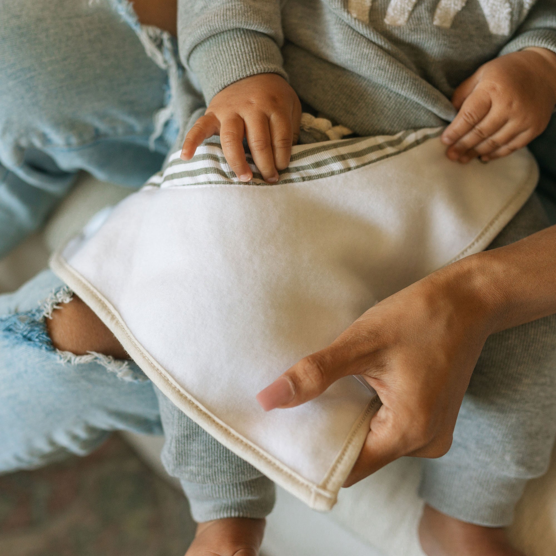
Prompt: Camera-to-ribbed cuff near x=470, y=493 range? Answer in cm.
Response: 38.2

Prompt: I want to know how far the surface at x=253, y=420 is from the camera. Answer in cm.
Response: 30.9

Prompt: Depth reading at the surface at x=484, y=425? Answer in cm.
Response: 36.9

